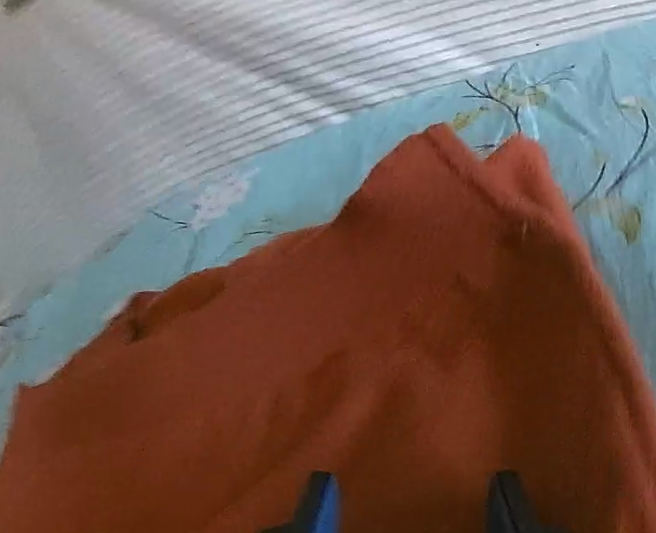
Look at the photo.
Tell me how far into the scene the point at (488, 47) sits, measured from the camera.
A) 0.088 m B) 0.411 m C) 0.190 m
B
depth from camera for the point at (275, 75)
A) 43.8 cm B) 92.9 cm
A
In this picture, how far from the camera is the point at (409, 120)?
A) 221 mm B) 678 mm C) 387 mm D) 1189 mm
C
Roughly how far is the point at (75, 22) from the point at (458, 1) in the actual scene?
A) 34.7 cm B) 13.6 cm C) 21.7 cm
A
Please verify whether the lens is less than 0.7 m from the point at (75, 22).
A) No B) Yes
B
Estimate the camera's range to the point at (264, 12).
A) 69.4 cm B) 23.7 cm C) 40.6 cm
C
